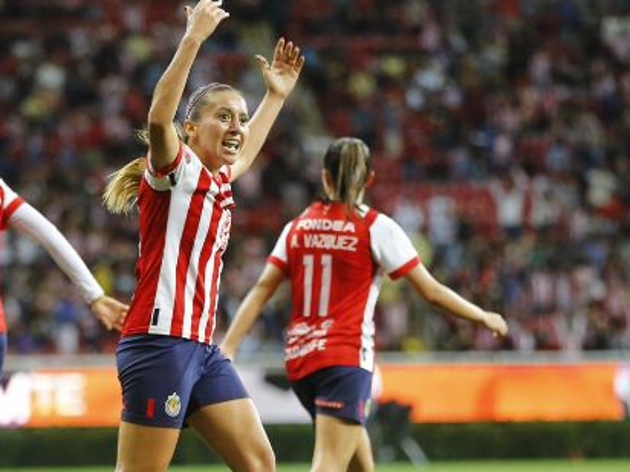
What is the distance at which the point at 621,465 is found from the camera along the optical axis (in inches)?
1287

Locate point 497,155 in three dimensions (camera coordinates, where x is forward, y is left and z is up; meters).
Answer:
(40.33, -3.52, 1.56)

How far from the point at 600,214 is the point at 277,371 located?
29.0ft

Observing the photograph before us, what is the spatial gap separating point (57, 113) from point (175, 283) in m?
30.7

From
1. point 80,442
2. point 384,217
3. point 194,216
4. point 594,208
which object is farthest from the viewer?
point 594,208

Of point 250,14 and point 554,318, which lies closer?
point 554,318

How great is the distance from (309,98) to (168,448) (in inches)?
1288

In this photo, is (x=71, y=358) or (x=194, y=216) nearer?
(x=194, y=216)

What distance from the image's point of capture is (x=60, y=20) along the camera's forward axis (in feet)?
137

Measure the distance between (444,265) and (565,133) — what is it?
5356 millimetres

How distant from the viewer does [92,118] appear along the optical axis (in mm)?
39195

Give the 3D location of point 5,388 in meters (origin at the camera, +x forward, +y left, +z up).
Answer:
(32.16, 4.83, -2.39)

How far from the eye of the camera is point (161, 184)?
8.86m

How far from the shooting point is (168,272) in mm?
8969

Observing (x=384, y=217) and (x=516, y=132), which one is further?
(x=516, y=132)

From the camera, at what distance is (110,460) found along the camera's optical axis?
32436mm

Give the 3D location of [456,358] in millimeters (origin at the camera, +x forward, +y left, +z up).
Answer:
(34565, -2340, -2029)

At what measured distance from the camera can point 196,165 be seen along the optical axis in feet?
29.4

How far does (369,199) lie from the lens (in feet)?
121

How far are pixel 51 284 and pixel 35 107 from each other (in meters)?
5.12

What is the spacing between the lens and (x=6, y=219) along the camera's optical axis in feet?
36.1

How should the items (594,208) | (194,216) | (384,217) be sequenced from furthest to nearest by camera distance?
(594,208) > (384,217) > (194,216)

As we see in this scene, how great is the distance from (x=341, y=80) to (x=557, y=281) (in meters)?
7.00
